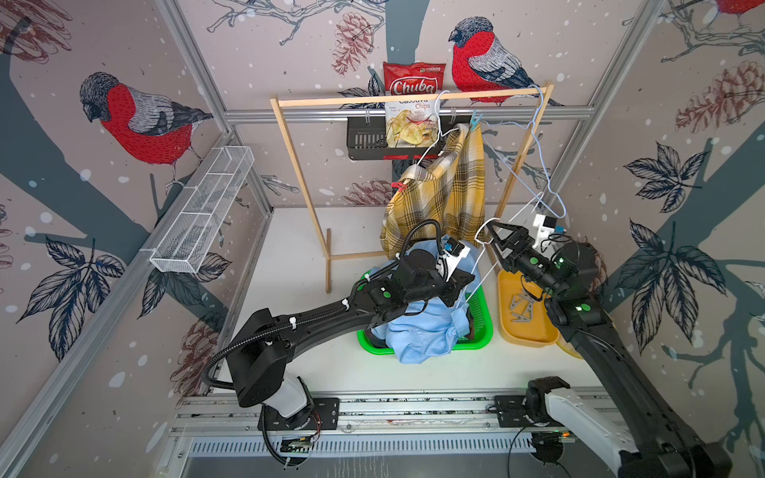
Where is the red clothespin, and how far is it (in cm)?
(401, 188), 69.3 cm
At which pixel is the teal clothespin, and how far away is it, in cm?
(475, 120), 79.5 cm
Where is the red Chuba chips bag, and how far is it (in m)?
(408, 125), 0.873 m
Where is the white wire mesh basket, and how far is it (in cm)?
(181, 253), 69.8 cm
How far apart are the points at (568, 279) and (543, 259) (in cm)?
8.3
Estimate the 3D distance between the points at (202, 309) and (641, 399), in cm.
103.8
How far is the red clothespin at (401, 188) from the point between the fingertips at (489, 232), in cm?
24.1
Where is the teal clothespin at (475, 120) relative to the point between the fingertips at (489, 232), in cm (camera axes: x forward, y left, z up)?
8.8, 0.9, 30.5
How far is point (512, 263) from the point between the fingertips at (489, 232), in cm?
10.7
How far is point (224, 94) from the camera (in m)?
0.907
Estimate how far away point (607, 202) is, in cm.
92.5
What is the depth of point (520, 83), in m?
0.910
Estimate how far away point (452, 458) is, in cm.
69.4
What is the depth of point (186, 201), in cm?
74.7
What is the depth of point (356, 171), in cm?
114.5
